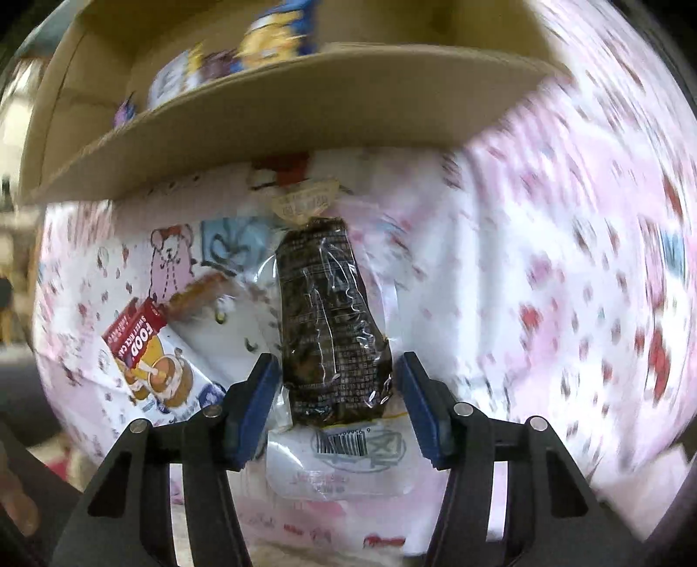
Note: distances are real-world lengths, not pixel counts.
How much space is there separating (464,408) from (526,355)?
65 mm

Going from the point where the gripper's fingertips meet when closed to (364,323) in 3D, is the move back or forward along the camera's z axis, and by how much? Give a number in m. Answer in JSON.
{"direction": "back", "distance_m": 0.021}

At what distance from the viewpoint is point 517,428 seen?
6.4cm

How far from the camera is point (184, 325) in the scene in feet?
0.466

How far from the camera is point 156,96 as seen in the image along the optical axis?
0.120 metres

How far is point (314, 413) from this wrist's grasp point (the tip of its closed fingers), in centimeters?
3.2

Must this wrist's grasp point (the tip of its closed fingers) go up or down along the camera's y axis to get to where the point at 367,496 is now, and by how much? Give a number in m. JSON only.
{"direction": "down", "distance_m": 0.071}

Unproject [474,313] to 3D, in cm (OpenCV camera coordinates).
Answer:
(6.4, 1.1, 11.4)

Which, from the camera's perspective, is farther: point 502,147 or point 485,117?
point 502,147

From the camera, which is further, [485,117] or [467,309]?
[467,309]

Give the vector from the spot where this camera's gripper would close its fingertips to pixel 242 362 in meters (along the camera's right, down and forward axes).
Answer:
(-0.052, 0.002, 0.005)

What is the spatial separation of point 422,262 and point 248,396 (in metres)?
0.094

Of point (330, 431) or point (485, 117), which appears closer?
point (485, 117)

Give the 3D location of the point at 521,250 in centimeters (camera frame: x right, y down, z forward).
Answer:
(9.1, -2.0, 10.9)

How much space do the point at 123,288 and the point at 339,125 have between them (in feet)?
0.597

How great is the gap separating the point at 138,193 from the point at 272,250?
0.131 meters

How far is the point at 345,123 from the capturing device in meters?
0.092

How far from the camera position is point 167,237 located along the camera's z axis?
5.83 inches

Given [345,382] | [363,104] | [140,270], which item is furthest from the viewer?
[140,270]

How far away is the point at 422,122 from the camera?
9.0 centimetres

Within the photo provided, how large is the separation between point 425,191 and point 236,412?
128mm

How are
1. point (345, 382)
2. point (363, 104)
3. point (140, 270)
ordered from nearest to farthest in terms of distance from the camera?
point (363, 104)
point (345, 382)
point (140, 270)

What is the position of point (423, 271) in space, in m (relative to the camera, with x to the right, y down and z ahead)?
(0.040, -0.009, 0.122)

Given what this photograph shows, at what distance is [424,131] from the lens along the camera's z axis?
0.101 m

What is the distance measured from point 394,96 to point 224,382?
145 millimetres

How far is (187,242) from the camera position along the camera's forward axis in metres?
0.145

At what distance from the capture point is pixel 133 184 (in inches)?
5.04
